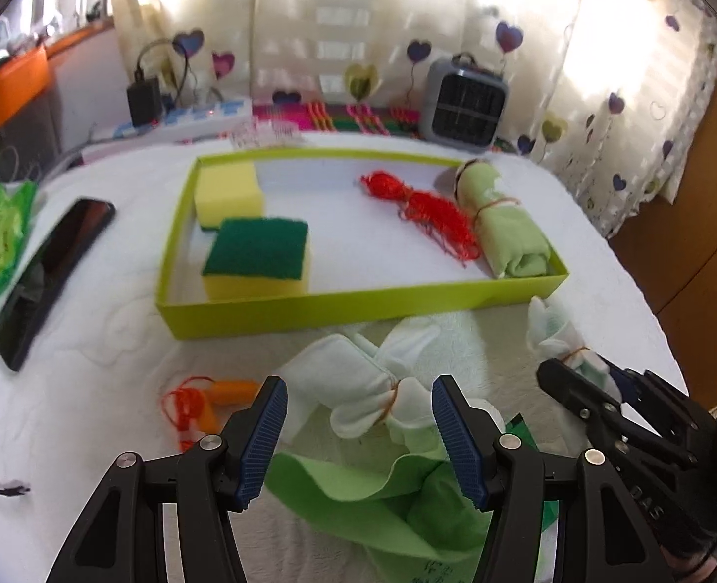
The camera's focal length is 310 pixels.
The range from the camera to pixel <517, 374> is 7 in.
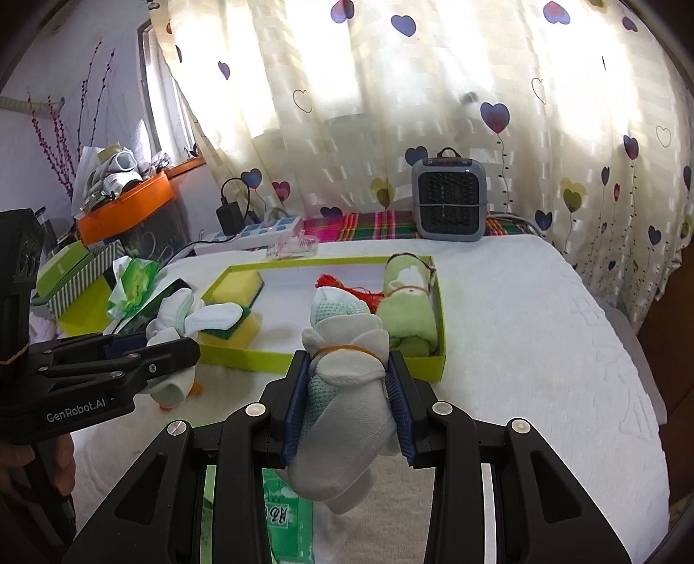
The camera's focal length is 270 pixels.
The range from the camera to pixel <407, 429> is 3 in.
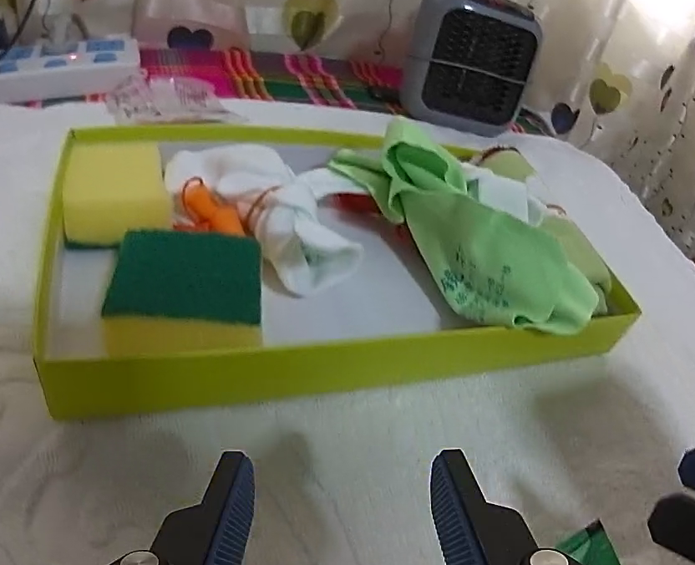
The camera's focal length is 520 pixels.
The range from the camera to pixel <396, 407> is 8 in.
